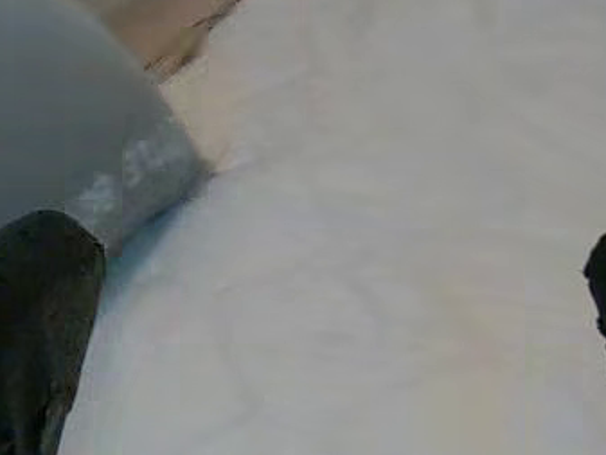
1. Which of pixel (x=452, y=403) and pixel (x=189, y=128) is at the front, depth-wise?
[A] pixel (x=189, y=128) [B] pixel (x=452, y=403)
B
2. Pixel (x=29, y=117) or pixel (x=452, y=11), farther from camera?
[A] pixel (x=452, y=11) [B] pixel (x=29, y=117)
A
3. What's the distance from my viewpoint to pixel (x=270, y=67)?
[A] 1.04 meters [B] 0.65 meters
B
